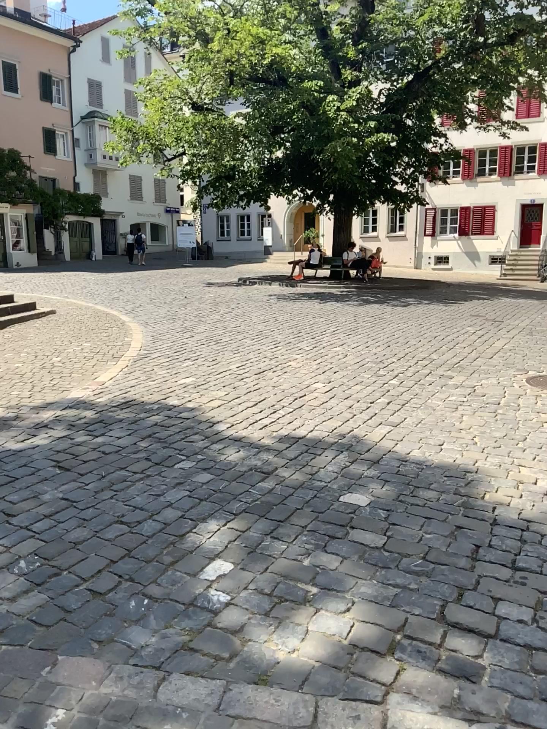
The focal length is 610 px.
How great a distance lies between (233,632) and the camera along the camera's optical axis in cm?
232

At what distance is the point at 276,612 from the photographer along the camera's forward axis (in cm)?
244

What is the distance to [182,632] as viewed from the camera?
7.66 feet

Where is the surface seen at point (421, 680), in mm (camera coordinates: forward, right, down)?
(2080, 503, 1090)

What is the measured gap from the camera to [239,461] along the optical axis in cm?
405

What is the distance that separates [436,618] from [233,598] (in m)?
0.82

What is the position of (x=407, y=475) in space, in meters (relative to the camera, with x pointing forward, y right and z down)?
(3.81, 0.83, 0.71)

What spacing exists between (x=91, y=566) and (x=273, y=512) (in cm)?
99

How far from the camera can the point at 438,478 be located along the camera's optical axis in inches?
148

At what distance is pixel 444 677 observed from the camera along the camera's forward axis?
2.10 meters

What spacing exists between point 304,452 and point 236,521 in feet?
3.53

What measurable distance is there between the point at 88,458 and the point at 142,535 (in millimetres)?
1210

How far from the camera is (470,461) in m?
4.02

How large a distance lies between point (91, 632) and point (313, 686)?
89 cm

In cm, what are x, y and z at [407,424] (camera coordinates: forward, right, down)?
(475, 104, 49)

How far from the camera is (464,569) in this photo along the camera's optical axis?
275 centimetres

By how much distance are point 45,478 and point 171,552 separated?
127cm

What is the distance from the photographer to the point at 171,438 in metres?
4.50
